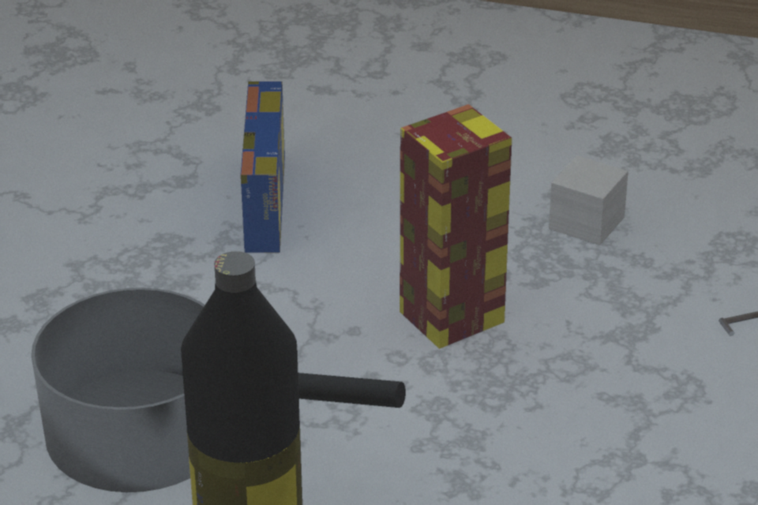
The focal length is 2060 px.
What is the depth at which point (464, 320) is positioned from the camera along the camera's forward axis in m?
1.926

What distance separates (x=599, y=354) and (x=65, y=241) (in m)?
0.553

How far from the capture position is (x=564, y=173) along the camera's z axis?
2064 millimetres

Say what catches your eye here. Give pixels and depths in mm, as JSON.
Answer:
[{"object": "pot", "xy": [138, 370], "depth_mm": 1896}, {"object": "block", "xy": [587, 200], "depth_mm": 2039}]

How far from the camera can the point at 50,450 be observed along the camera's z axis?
1.796 meters

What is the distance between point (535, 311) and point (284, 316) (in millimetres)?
241

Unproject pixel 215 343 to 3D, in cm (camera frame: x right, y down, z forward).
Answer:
(-12.1, 6.7, 152.0)

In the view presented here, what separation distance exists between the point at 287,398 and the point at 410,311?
0.415 meters

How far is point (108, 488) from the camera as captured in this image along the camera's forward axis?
5.799 feet

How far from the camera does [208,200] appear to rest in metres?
2.129

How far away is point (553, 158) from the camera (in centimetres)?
219.1

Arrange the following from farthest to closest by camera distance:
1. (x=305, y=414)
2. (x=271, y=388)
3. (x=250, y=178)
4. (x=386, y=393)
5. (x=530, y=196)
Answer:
(x=530, y=196) → (x=250, y=178) → (x=305, y=414) → (x=386, y=393) → (x=271, y=388)

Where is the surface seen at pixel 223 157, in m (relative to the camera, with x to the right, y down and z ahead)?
(-0.166, -0.101, 2.196)

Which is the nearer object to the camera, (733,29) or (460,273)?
(460,273)

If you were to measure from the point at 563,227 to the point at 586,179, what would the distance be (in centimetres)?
5.6

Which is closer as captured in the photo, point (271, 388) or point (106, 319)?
point (271, 388)

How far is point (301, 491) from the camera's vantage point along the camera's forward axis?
163.3cm

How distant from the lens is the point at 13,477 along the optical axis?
5.852 ft
